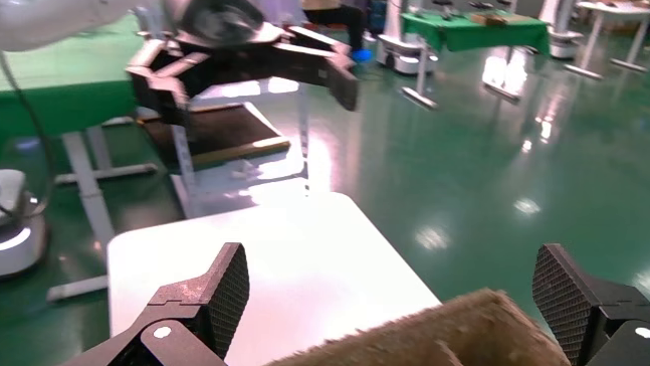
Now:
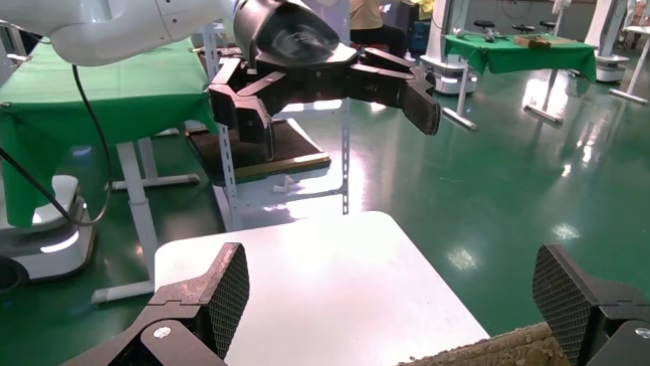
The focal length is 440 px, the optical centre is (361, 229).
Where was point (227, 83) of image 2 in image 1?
[148, 66]
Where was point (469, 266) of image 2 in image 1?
[435, 244]
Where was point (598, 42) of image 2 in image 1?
[552, 19]
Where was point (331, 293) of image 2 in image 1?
[290, 275]
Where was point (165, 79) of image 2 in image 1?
[110, 65]
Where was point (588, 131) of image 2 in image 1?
[545, 107]
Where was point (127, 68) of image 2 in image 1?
[68, 54]
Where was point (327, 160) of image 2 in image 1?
[286, 144]
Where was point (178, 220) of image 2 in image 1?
[136, 211]
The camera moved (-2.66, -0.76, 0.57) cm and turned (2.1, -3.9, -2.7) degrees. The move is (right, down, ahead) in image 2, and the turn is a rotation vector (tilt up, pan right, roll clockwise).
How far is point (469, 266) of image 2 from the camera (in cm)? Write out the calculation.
In image 1: (435, 244)
Lens distortion: small
Corrected for the turn = (435, 244) rotated by (-2.1, 3.9, 2.7) degrees = (465, 265)
Parallax in x = 465 - 469 = -4 px, too small to triangulate
Depth by eye ≈ 207.7 cm
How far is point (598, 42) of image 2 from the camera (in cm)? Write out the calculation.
In image 1: (552, 19)
Lens distortion: small
Corrected for the turn = (552, 19) rotated by (-2.1, 3.9, 2.7) degrees = (595, 42)
Parallax in x = 595 - 598 = -3 px, too small to triangulate
Depth by eye ≈ 526.7 cm
